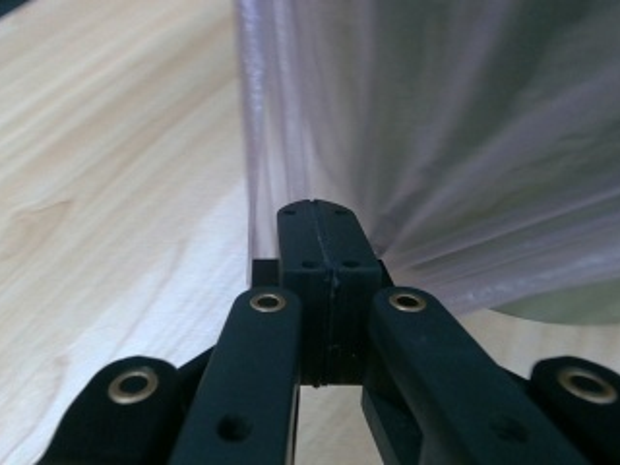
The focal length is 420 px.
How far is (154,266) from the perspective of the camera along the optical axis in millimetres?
169

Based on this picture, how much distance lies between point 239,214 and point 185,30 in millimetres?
148

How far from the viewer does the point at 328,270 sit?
0.279 feet

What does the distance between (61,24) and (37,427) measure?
0.848ft

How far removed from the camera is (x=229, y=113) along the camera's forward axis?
21.4 centimetres

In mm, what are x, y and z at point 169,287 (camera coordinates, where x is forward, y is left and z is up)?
(164, 56, -22)

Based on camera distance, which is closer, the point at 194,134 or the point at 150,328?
the point at 150,328

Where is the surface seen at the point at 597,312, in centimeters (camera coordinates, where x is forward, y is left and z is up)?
(14.3, -9.3, -2.6)

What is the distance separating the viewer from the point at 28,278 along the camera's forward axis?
0.169 m

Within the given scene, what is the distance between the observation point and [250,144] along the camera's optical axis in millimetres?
200

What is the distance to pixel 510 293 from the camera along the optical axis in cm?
14.8

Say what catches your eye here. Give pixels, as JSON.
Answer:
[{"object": "stretched film", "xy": [491, 185]}]

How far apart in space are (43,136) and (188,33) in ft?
0.350

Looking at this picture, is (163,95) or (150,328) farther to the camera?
(163,95)

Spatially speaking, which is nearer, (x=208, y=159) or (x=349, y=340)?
(x=349, y=340)

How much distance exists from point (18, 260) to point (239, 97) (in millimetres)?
131

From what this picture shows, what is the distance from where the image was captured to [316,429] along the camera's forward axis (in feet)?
0.447

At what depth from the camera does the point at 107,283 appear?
16.6cm
